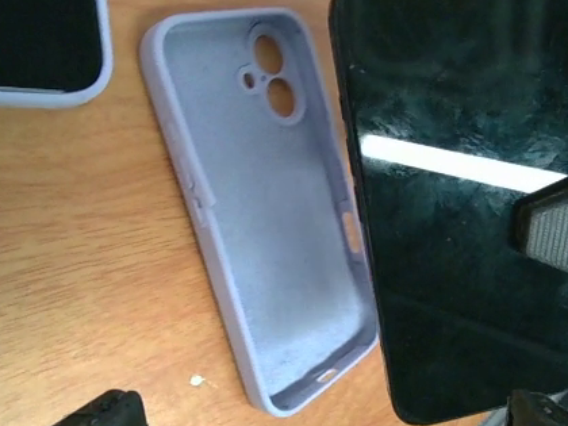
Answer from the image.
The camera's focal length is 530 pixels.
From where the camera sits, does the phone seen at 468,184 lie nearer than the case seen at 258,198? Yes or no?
Yes.

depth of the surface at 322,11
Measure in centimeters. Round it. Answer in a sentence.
The distance between the lens and the surface at 322,11 is 25 centimeters.

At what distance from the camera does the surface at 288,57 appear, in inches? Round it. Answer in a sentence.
Relative to the camera, the surface at 288,57 sits at a depth of 9 inches.

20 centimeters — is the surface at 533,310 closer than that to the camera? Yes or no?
Yes.

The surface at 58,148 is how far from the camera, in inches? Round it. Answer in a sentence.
The surface at 58,148 sits 6 inches from the camera.

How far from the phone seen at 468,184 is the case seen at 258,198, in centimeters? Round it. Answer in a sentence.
The phone seen at 468,184 lies at a distance from the case seen at 258,198 of about 9 centimeters.

